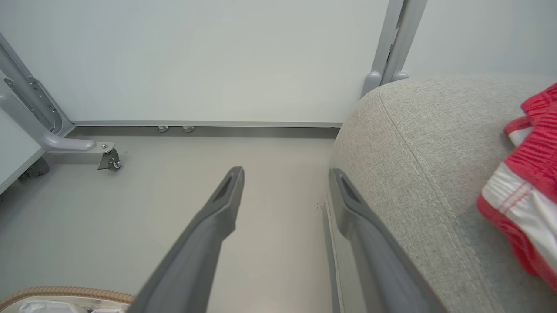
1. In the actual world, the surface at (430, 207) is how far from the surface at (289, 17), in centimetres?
46.1 cm
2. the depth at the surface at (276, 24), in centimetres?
47.1 cm
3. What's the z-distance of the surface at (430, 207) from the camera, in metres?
0.164 m
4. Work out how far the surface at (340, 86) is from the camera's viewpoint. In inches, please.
22.3 in
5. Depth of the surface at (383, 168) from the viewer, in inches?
8.6 in
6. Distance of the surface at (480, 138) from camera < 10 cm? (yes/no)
no
